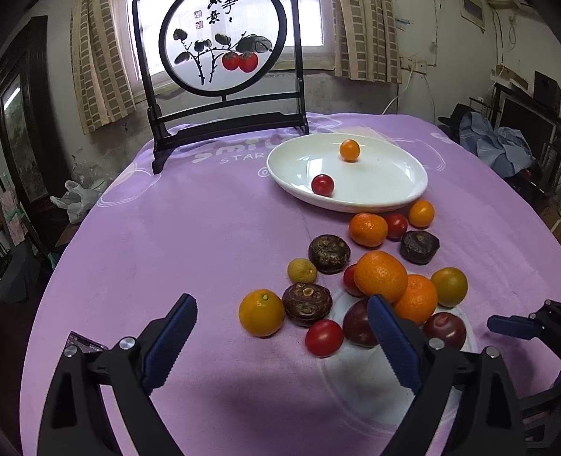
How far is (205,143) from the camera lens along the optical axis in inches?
20.30

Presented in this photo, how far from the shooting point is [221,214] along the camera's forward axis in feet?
0.991

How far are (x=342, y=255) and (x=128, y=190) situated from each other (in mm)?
417

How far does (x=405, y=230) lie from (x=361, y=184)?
119 mm

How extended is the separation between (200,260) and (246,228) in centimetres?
6.9

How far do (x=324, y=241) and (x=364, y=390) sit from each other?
0.477 ft

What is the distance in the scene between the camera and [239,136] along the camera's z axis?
20.51 inches

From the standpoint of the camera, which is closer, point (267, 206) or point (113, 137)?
point (267, 206)

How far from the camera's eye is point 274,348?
168 mm

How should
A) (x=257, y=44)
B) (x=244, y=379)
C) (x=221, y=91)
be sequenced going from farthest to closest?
(x=221, y=91) > (x=257, y=44) > (x=244, y=379)

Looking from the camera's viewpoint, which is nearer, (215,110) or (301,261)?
(301,261)

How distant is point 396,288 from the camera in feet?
0.478

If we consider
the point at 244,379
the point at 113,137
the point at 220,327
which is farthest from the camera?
the point at 113,137

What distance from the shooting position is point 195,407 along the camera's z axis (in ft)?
0.424

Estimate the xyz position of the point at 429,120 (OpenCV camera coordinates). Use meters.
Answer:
(0.920, -0.676, 1.064)

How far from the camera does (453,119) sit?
2.890 feet

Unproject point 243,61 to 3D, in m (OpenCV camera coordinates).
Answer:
(-0.077, -0.342, 0.370)

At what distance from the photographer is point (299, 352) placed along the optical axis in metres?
0.164

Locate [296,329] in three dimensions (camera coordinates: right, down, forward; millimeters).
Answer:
(14, 87, 181)

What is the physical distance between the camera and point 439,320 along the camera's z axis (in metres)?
0.137

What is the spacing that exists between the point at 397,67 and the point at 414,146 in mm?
704

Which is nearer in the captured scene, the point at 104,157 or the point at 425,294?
the point at 425,294

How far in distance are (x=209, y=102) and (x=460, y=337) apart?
1208 mm
